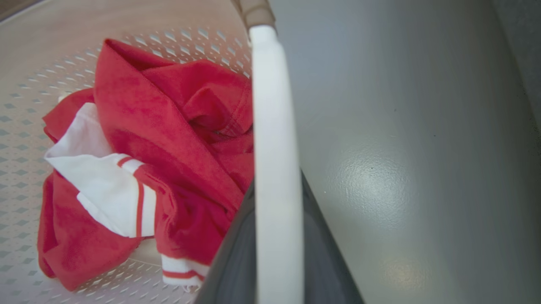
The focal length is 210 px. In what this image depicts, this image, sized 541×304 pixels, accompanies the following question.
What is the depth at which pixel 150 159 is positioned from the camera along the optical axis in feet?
0.490

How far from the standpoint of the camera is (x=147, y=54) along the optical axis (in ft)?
0.513

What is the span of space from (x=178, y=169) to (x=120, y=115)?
2.18 inches

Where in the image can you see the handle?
(272, 106)

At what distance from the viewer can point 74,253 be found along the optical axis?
0.175 meters

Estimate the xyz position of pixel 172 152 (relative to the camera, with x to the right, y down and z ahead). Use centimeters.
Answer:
(-6.9, 0.1, 14.6)

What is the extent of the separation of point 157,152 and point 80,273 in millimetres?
141

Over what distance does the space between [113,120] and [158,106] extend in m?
0.033

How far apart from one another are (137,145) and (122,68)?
56 mm

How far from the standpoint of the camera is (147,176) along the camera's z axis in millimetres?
137

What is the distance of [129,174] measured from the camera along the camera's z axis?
140mm

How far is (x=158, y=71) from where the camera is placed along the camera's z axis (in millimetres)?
152

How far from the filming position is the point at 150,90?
14.6 centimetres

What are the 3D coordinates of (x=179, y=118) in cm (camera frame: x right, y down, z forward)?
(-6.5, -2.3, 14.7)

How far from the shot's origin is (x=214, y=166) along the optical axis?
15.2cm
